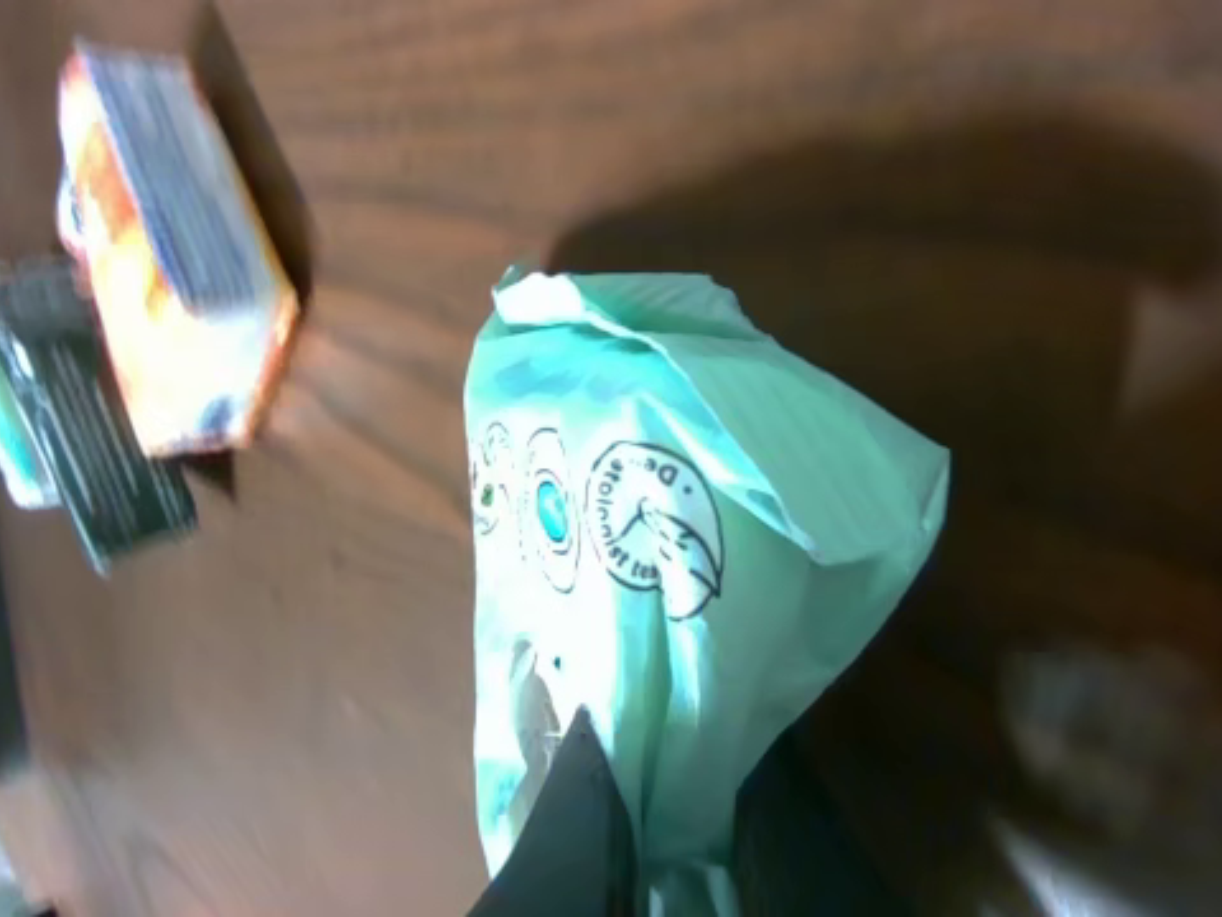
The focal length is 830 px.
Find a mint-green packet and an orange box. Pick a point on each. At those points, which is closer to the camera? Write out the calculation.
Mint-green packet: at (709, 497), depth ≈ 7.1 cm
Orange box: at (166, 240), depth ≈ 15.9 cm
Compare the depths: 7.1 < 15.9
Closer: mint-green packet
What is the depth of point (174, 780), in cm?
29.7
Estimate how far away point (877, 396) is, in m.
0.089
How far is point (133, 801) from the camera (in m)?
0.343
